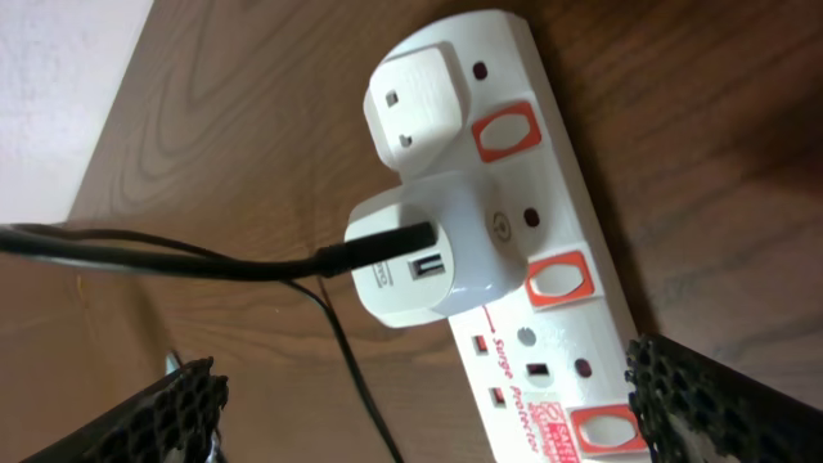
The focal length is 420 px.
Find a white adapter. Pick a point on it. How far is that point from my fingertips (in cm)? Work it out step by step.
Where the fingertips would meet: pixel (406, 382), depth ≈ 9.5 cm
White adapter: pixel (441, 281), depth ≈ 13.1 cm
Forward = object depth − fingertip depth = 13.1 − 9.5 = 3.6 cm
Right of the fingertips ≈ 1.1 cm
Down from the fingertips ≈ -1.9 cm
Distance = √(forward² + right² + down²) = √(3.6² + 1.1² + (-1.9)²) = 4.2 cm
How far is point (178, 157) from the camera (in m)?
0.42
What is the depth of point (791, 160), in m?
0.12
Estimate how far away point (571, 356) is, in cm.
14.3
